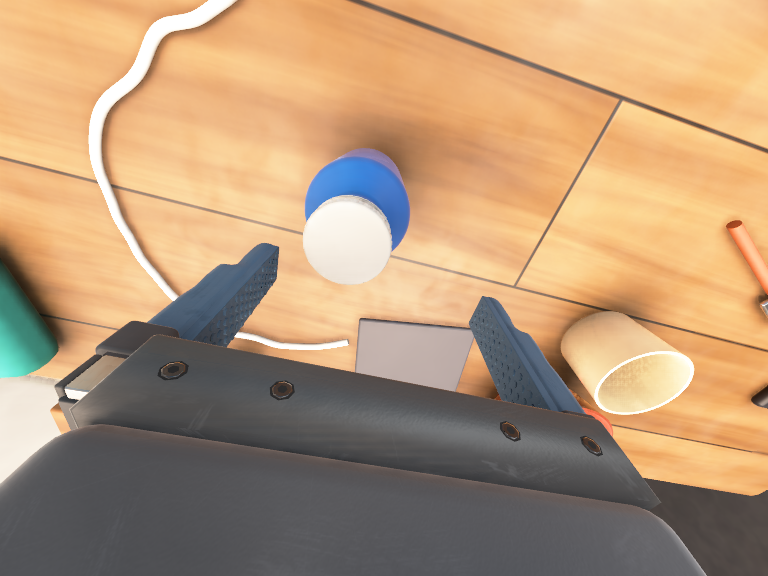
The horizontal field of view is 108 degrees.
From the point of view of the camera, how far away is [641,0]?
15.2cm

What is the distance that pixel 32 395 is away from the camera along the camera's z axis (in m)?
1.22

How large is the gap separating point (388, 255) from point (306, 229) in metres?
0.03

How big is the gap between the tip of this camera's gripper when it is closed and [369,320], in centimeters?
10.5

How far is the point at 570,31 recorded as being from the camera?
0.16m

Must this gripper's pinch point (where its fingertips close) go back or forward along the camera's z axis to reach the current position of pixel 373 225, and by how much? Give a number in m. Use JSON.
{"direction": "back", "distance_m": 0.058}

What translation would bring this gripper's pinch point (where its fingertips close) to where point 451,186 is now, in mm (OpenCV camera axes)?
(50, -72, 47)

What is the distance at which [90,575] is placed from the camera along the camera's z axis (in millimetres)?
30

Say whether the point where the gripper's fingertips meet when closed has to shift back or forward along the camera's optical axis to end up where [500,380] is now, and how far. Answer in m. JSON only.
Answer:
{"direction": "back", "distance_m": 0.032}

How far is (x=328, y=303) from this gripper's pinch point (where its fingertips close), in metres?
0.11

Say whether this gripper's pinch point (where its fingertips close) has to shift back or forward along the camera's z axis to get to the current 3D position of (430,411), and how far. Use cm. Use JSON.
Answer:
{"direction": "back", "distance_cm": 9.1}

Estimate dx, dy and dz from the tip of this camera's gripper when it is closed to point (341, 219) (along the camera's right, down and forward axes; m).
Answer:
(-0.013, -0.023, -0.059)

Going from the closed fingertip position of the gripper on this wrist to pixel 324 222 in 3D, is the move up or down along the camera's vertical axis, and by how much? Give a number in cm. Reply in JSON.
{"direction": "up", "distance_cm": 2.2}

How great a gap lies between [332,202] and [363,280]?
0.099 ft

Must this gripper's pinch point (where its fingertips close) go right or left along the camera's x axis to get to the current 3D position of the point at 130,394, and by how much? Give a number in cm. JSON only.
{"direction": "left", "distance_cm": 4.2}

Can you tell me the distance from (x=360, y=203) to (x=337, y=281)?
30 mm

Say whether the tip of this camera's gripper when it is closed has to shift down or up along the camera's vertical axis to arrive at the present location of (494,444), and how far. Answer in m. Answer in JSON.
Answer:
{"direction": "down", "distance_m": 0.033}

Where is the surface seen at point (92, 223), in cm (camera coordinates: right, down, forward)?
(-22.4, -4.9, 21.4)

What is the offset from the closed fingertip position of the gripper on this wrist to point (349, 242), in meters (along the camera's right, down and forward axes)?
(-0.010, -0.016, -0.055)

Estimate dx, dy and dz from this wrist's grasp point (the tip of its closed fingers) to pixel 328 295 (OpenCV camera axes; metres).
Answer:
(-0.047, 0.007, 0.092)
